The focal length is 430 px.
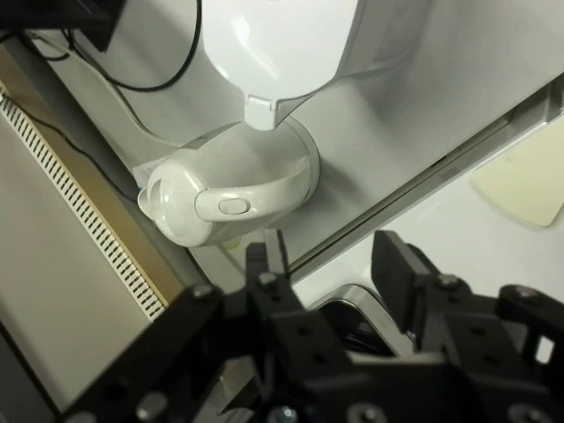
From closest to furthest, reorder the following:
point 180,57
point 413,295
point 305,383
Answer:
point 305,383 → point 413,295 → point 180,57

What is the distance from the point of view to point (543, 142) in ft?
1.250

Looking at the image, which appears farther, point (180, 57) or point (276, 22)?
point (180, 57)

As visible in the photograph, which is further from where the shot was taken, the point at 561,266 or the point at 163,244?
the point at 163,244

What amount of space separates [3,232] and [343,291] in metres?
0.547

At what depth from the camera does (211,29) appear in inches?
14.69

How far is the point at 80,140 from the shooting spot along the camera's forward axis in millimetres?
837

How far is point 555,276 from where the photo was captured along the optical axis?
1.368 feet

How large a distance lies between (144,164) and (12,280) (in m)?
0.335

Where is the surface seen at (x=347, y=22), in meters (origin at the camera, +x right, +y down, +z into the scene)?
(0.047, -0.136, 0.316)

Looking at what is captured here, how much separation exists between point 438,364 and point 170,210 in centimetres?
43.5

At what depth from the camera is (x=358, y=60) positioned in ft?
1.225

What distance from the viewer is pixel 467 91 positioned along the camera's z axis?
535 mm

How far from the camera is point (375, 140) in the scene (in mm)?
608

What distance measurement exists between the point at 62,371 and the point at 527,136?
64.7 cm

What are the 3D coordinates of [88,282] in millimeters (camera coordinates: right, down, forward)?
(-331, 121, 714)

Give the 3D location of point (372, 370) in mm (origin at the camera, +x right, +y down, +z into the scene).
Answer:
(19, 34, 95)

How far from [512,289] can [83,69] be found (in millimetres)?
948

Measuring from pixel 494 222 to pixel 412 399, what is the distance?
384 millimetres

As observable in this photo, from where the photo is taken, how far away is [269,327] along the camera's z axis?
0.339ft

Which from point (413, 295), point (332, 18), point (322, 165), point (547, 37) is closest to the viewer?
point (413, 295)

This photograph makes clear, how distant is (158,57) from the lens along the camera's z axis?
0.765 metres

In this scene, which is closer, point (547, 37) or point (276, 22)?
point (276, 22)
